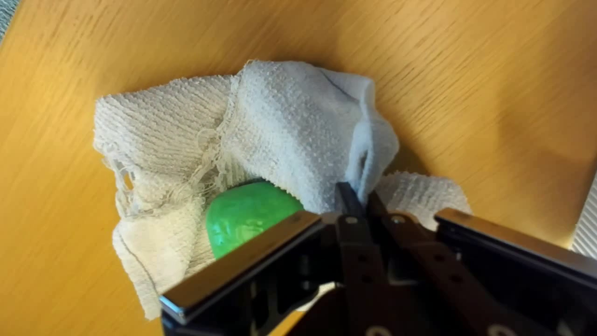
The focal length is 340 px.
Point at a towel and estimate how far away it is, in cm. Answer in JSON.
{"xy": [281, 122], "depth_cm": 21.6}
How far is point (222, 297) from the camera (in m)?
0.088
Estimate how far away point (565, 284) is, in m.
0.093
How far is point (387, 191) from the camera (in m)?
0.181
